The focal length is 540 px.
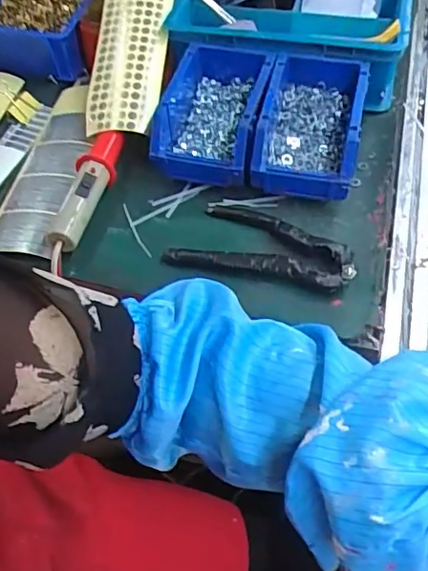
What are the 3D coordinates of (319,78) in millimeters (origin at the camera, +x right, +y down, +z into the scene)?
(121, -237, 623)

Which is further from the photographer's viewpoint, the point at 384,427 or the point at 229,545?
the point at 229,545

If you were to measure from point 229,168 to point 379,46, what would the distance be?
219 mm

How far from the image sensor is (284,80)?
24.78 inches

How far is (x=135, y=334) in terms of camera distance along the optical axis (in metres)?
0.294

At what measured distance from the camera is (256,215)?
55.9cm

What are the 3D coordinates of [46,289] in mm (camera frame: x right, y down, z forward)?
(-84, 2, 276)

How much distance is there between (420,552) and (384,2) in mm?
684

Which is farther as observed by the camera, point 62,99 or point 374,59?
point 62,99

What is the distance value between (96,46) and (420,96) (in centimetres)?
41.7

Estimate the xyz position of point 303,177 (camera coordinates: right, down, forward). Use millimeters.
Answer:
(91, -110, 555)

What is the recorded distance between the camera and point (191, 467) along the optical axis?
87.9 centimetres

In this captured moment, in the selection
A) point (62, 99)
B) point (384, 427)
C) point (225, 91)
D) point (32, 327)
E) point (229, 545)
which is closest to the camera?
point (384, 427)

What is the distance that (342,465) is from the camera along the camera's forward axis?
214mm

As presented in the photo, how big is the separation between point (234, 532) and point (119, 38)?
1.905ft

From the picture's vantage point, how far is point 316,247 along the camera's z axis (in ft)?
1.684

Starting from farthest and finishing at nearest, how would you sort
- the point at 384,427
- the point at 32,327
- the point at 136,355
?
1. the point at 136,355
2. the point at 32,327
3. the point at 384,427

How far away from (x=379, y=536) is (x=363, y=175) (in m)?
0.465

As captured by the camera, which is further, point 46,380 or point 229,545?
point 229,545

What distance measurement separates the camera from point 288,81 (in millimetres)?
630

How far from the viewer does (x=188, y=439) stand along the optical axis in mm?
309

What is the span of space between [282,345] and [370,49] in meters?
0.448

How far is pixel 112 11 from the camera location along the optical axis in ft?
2.193
